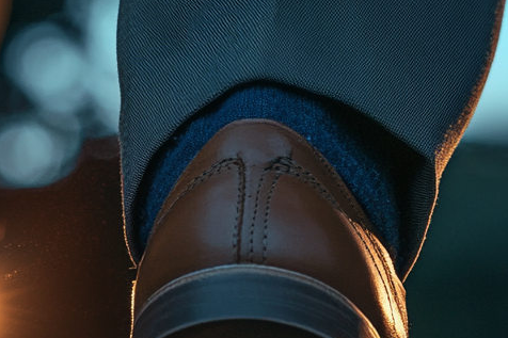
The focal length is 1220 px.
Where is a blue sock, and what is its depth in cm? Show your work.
Position in the image: (301, 121)
Edge pixels: (163, 146), (387, 160)
Size in the image = √((387 − 163)² + (160 − 146)²) = 224 px
True size ≈ 7.0 cm
Distance = focal length × true size ÷ size in the image = 1220 × 7.0 ÷ 224 = 38.1 cm
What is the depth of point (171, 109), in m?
0.380
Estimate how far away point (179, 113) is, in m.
0.378
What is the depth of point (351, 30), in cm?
37.0
